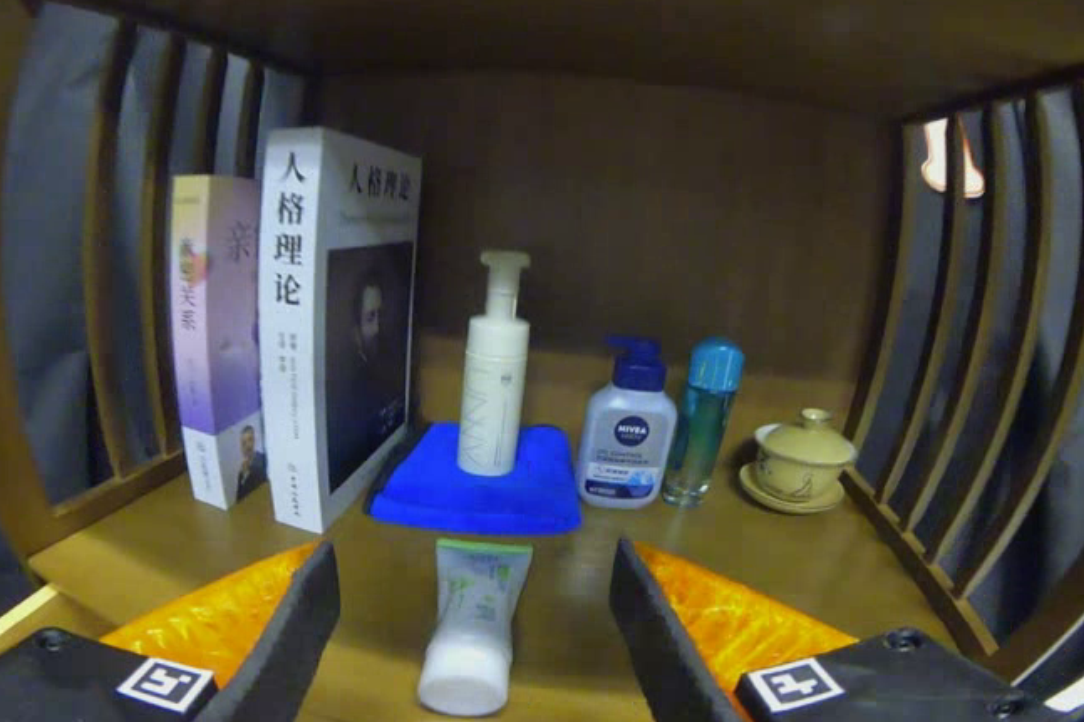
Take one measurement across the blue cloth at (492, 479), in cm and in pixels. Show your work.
Actual span ≈ 12.5 cm
Endpoints: (389, 478), (572, 481)
Span in the image = sqrt((572 - 389)^2 + (481 - 478)^2) = 183 px
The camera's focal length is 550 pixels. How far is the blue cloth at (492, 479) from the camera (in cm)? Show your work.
Distance from the camera = focal length * actual span / span in the image = 550 * 12.5 / 183 = 37.6 cm
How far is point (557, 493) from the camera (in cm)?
34.9
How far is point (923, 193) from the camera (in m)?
0.330
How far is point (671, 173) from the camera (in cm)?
41.9
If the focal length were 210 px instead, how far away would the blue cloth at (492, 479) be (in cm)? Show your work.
Distance from the camera = focal length * actual span / span in the image = 210 * 12.5 / 183 = 14.3 cm
